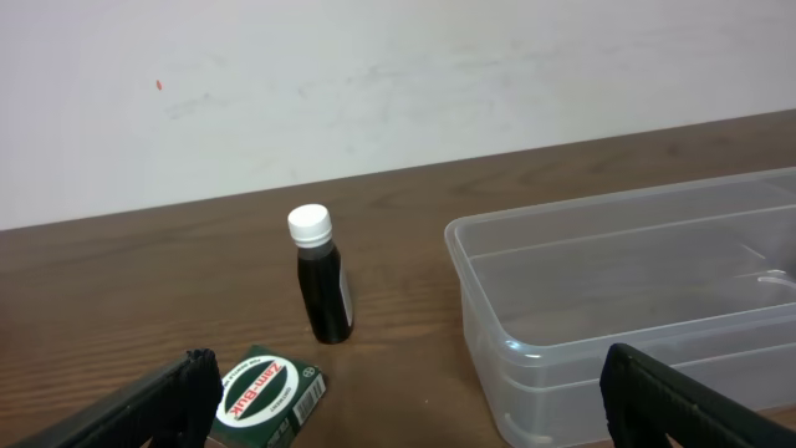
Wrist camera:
**If the green Zam-Buk box at x=275, y=387 slid sideways at a constant speed, which way, left or right, would get it out of the photo sooner?
(a) right
(b) left**
b

**If the green Zam-Buk box at x=275, y=387 is the target, which direction of camera turn would worsen the aim, right or left?
(a) left
(b) right**
b

